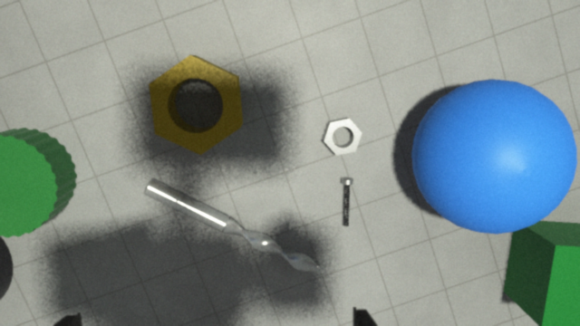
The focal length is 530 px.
the bolt at (346, 200) distance from the ball at (494, 156): 8.3 cm.
camera range to pixel (172, 117): 24.1 cm.
the nut at (172, 119) or the ball at (494, 156) in front: The ball.
3D distance between pixel (138, 166) and the cap at (33, 180): 4.7 cm.
